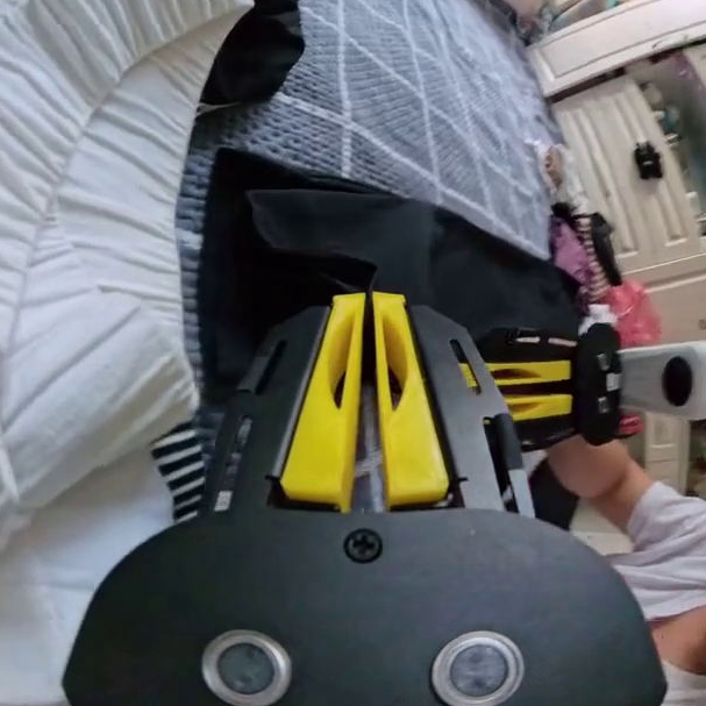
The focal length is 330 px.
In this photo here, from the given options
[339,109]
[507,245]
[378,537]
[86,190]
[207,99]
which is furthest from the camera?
[507,245]

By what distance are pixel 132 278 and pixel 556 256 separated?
37.97 inches

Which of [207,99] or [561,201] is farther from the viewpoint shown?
[561,201]

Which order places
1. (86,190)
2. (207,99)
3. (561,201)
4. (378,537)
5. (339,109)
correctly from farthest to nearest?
(561,201), (339,109), (207,99), (86,190), (378,537)

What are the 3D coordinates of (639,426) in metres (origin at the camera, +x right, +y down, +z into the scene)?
(1.311, 0.406, 1.169)

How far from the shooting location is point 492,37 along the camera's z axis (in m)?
0.924

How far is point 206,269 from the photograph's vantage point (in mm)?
193

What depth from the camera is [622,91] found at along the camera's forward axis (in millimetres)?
924

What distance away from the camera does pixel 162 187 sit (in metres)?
0.110

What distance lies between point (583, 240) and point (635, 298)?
37.3 cm

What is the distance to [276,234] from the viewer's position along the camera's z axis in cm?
21.4

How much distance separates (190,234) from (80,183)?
0.376 ft

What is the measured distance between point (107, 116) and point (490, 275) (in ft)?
1.693

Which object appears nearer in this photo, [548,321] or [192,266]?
[192,266]

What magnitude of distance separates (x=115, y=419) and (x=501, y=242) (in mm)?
590

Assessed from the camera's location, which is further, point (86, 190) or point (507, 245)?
point (507, 245)

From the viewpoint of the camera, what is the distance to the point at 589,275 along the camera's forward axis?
3.037 feet

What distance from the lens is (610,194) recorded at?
1.127 metres

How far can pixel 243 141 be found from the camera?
0.212m

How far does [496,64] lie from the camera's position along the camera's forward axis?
83.1cm

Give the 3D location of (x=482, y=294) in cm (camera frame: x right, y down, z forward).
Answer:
(19.1, -8.2, 45.6)

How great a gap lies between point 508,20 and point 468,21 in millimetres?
964

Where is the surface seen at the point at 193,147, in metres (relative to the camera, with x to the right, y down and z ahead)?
(-0.115, -0.139, 0.185)
